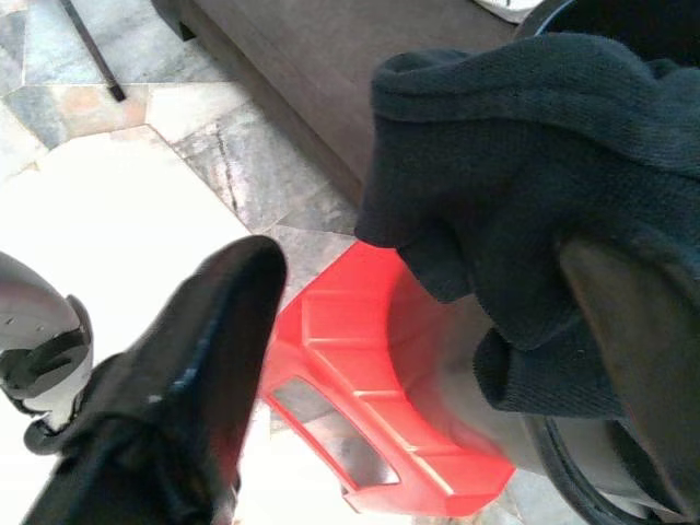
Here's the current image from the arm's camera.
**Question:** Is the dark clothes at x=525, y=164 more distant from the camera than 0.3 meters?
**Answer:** no

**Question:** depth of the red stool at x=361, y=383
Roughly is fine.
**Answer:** 0.40 meters

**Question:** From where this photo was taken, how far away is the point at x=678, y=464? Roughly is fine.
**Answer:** 0.07 meters

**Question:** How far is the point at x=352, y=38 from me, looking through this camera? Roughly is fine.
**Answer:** 0.62 meters

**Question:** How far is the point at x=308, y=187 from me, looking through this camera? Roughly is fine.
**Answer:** 0.97 meters

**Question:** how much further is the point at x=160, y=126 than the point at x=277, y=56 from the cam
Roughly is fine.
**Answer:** 0.28 meters

